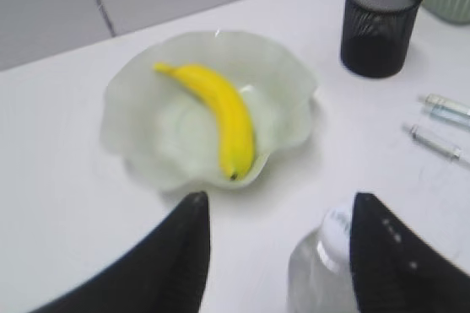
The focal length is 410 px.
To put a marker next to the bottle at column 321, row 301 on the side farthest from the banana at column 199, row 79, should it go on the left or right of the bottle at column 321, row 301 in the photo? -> right
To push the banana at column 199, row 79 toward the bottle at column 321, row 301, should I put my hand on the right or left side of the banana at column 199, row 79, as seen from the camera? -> left
